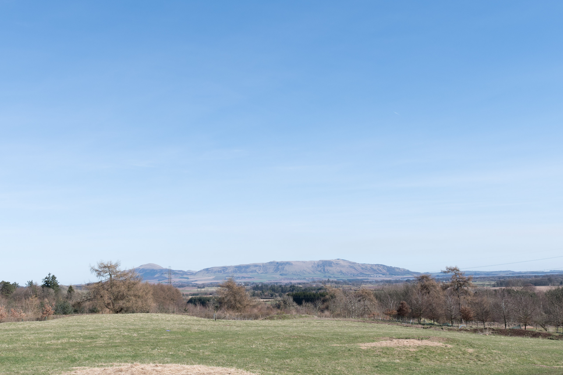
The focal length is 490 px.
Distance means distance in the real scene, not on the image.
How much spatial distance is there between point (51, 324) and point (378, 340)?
38.1m

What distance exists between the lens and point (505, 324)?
83.5 m

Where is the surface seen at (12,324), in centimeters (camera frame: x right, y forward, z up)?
(-3321, 5742, -1704)

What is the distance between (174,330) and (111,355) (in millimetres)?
19914

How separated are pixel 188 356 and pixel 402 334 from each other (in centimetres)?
2746

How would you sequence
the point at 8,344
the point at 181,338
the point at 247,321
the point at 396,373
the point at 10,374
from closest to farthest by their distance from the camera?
the point at 10,374, the point at 396,373, the point at 8,344, the point at 181,338, the point at 247,321

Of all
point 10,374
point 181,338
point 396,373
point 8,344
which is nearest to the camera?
point 10,374

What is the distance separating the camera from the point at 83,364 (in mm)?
28782

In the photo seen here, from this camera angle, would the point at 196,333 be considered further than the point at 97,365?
Yes

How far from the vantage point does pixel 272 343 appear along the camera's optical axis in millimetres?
42857

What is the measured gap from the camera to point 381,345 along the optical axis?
41792 mm

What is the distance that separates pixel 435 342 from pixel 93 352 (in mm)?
28908

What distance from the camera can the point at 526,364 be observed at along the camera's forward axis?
126ft

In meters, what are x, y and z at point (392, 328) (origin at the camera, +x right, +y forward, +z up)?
(13.63, 64.05, -18.00)

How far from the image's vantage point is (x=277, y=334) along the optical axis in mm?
51578

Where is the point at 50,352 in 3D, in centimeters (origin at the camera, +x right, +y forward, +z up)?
(-1670, 3396, -1200)

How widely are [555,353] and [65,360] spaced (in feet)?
130

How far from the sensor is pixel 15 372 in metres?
25.7

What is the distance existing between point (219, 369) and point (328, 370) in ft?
23.1

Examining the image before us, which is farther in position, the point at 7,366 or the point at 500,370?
the point at 500,370

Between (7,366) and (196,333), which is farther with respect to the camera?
(196,333)

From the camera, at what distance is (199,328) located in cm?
5615

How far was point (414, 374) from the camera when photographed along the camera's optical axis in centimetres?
3187
